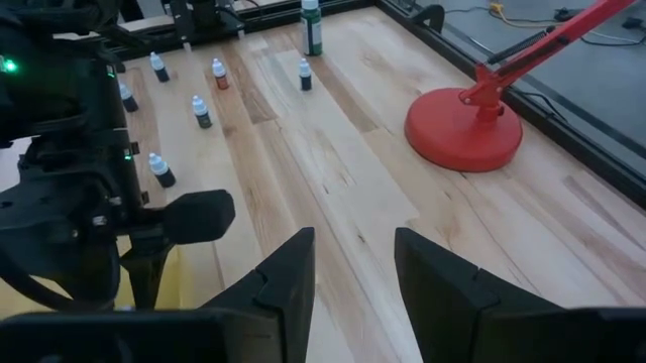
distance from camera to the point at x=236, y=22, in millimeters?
About 644 mm.
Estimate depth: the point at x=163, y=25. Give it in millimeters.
Somewhere near 681 mm.
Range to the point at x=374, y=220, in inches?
It's roughly 14.3 in from the lens.
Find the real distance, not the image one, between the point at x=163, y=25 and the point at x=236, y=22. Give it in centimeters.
Somewhere around 16.9 cm.
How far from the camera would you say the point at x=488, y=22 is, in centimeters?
Approximately 262.1 cm.
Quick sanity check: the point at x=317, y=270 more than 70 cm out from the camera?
No
